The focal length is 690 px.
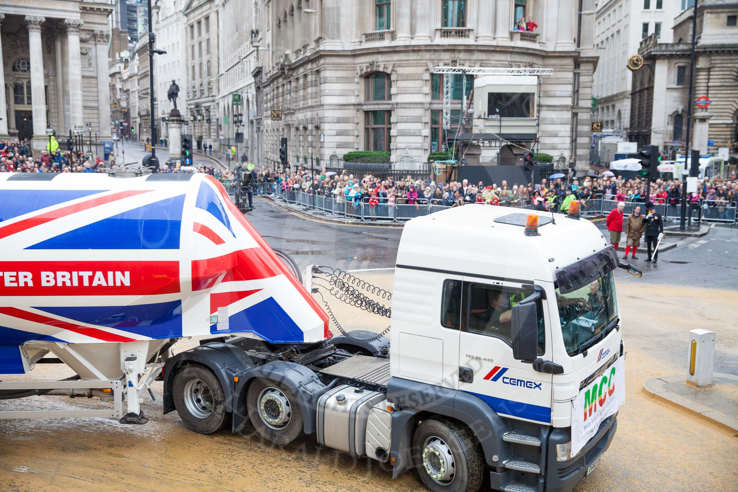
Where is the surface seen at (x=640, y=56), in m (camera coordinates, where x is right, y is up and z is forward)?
(27.99, 19.50, 71.25)

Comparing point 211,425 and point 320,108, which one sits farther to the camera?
point 320,108

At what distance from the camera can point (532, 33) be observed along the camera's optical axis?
1688 inches

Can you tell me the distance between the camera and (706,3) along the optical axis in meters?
71.0

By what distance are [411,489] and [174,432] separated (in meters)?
3.30

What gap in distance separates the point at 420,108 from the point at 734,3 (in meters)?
46.0

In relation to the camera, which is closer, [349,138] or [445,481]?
[445,481]

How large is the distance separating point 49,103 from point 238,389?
2498 inches

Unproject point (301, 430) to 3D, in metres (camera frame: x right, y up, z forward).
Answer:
(-0.80, -2.19, 8.17)

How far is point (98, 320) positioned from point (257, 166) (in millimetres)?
71777

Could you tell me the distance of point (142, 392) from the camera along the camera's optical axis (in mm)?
8461

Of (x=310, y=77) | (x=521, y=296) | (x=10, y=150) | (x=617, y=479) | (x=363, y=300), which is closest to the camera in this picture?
(x=521, y=296)

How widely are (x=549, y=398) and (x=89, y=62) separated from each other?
222 ft

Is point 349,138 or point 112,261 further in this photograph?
point 349,138

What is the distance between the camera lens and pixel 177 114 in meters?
44.0

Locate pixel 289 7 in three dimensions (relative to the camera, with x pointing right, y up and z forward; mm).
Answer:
(-6564, 19676, 57094)

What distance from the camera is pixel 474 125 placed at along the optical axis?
38.4m

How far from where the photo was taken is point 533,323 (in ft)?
20.2

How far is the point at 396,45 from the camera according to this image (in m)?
41.8

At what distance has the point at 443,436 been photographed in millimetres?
7055

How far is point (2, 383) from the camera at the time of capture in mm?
8250

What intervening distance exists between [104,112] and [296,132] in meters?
21.9

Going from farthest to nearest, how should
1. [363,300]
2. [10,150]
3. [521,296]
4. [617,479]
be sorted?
1. [10,150]
2. [363,300]
3. [617,479]
4. [521,296]
